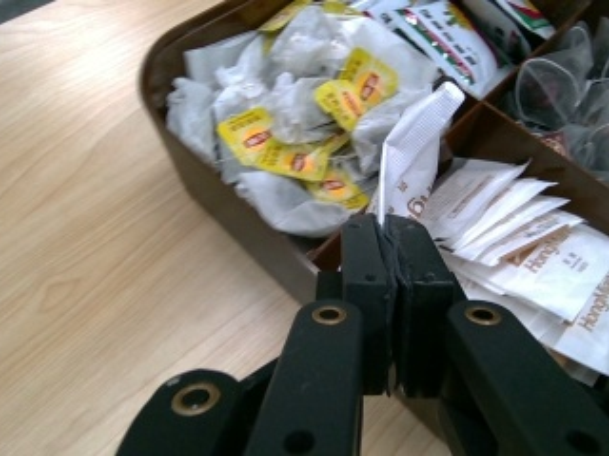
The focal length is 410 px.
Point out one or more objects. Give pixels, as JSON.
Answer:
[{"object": "white sachet", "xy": [415, 156]}]

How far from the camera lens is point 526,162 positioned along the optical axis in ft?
0.65

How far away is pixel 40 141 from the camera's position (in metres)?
0.25

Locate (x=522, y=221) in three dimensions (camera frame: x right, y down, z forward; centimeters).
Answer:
(9.9, -0.3, 17.8)

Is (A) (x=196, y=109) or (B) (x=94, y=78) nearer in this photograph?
(A) (x=196, y=109)

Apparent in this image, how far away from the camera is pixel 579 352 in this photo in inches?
6.28

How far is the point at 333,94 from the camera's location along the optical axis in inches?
7.89

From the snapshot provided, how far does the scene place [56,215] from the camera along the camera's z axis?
0.23 metres

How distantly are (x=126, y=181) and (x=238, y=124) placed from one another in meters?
0.08

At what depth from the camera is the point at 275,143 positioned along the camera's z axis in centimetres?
20.5

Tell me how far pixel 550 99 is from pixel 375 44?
0.315ft

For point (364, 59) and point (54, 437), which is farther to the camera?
point (364, 59)

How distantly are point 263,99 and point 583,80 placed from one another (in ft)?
0.58

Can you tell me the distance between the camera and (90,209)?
231 mm

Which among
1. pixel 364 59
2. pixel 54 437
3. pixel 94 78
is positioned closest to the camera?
pixel 54 437

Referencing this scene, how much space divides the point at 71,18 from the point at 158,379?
254 millimetres

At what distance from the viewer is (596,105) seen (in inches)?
8.27

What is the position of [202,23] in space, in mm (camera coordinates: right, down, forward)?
(-50, -102, 211)
